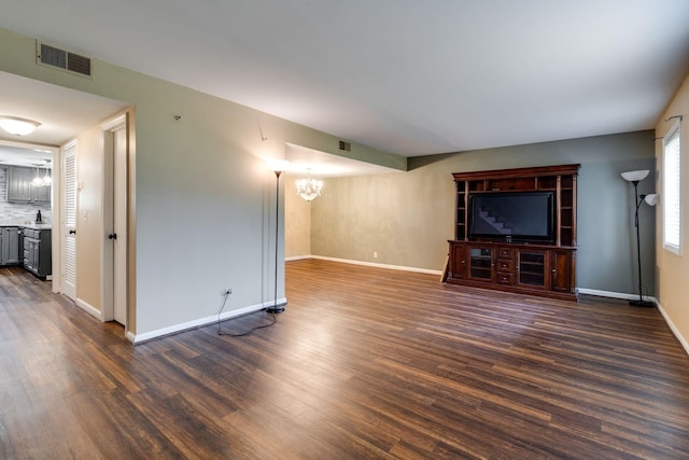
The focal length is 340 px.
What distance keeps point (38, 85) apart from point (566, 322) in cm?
574

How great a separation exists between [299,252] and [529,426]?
7.86m

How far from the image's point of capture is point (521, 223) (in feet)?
19.1

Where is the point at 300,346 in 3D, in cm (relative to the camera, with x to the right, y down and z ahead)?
(-42, 112, 323)

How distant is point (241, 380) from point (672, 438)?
271 cm

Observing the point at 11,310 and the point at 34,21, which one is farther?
the point at 11,310

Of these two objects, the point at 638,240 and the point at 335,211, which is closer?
the point at 638,240

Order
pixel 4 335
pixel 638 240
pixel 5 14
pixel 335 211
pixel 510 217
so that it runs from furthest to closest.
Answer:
pixel 335 211 > pixel 510 217 > pixel 638 240 > pixel 4 335 > pixel 5 14

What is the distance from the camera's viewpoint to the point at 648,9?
2158 mm

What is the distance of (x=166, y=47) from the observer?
8.79 ft

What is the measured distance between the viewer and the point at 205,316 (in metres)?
3.78

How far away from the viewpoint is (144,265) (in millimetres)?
3258

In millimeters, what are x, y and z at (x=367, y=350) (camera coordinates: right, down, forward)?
(216, 1127, 3148)

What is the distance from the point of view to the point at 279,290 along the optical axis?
4.64 metres

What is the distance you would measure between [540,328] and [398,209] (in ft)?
14.4

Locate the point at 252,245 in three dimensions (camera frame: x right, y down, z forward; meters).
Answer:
(-1.16, 0.19, 4.24)

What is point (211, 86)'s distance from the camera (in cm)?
346

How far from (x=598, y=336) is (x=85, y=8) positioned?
17.2ft

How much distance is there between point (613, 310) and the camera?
15.0ft

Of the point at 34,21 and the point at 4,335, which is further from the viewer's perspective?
the point at 4,335

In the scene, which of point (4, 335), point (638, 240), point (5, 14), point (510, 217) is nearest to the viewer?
point (5, 14)

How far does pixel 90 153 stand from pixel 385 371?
13.8ft

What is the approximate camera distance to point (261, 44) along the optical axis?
261cm
